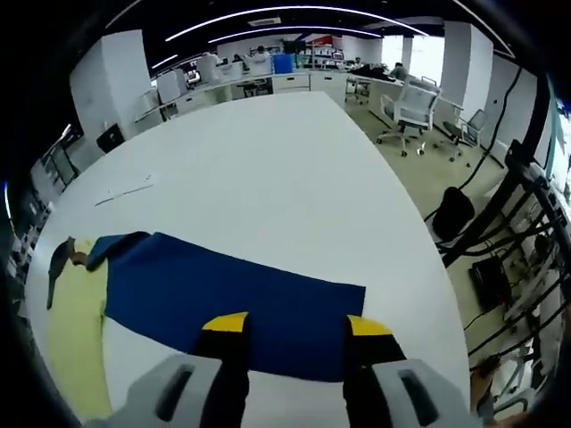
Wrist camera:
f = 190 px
**If you measured from the camera, would the blue sleeve seen at (223, 290) or the point at (288, 195) be closer?**
the blue sleeve seen at (223, 290)

**If you measured from the camera, would the point at (203, 203) or the point at (442, 144) be closer?**
the point at (203, 203)

**If you measured from the camera, would the point at (180, 262) or the point at (436, 286) be closer?**
the point at (436, 286)

**If you measured from the camera, would the point at (336, 237) or the point at (279, 328) be closer?**
the point at (279, 328)

**Distance of the blue sleeve seen at (223, 290) relative to the point at (203, 203)?**
13.4 centimetres

**How much distance lies between the point at (436, 286) and the point at (279, 328), point to point?**
15.7 centimetres

